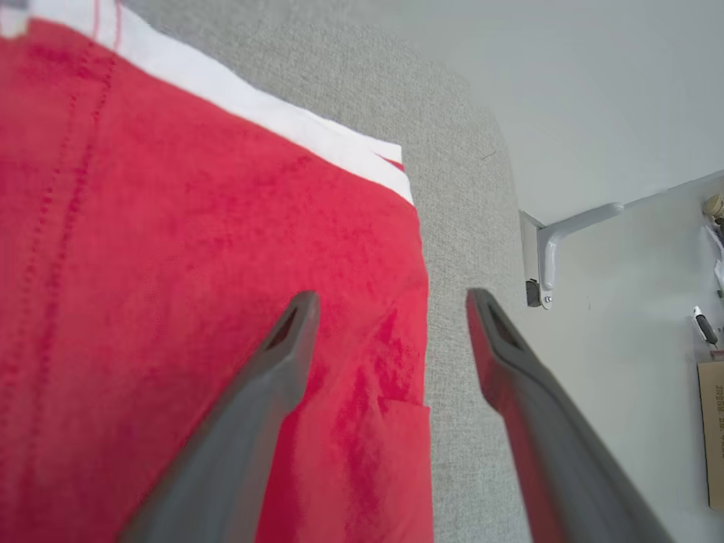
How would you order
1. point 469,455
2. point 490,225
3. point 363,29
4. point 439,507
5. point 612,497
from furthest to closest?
point 490,225, point 363,29, point 469,455, point 439,507, point 612,497

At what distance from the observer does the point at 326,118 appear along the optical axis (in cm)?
18.6

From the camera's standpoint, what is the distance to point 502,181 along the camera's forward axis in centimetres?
30.7

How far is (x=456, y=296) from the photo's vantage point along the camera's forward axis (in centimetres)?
22.2

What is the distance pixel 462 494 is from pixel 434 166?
0.189m

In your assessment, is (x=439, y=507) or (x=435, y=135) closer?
(x=439, y=507)

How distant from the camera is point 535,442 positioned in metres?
0.068

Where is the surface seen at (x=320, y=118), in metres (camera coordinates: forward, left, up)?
(0.185, 0.020, 0.076)

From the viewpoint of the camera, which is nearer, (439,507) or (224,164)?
(224,164)

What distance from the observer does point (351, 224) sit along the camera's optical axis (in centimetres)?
18.4

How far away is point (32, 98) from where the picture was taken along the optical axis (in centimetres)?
11.0

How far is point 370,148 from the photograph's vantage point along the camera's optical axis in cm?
20.5

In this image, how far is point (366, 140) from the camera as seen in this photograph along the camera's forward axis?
0.203 metres

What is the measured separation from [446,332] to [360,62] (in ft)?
0.544

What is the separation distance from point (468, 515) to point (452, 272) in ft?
0.425

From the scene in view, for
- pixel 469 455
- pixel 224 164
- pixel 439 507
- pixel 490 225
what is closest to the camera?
pixel 224 164

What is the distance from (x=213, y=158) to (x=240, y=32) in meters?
0.067

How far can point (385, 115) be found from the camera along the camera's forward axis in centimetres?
21.9

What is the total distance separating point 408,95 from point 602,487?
0.237 meters

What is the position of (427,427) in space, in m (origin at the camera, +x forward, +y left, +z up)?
(0.179, -0.032, -0.076)

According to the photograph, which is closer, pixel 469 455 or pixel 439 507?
pixel 439 507

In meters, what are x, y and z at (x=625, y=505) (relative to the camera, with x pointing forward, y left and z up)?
(0.055, -0.041, -0.037)
